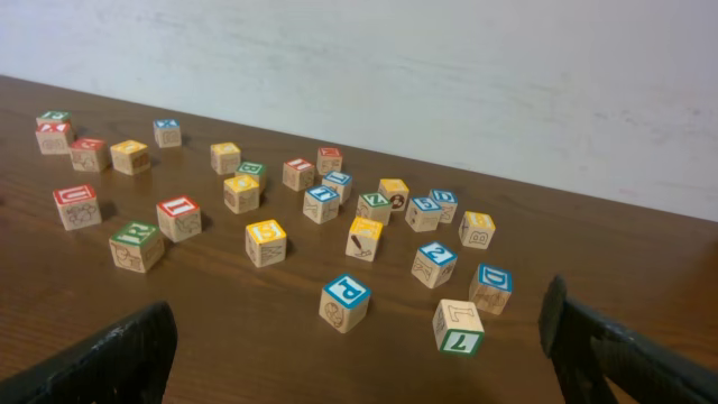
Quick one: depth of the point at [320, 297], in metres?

0.327 m

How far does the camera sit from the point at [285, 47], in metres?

0.567 m

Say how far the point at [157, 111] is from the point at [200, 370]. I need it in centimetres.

51.8 cm

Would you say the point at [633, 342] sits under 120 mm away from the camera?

yep

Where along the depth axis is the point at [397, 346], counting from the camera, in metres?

0.297 m

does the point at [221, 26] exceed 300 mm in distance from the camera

yep

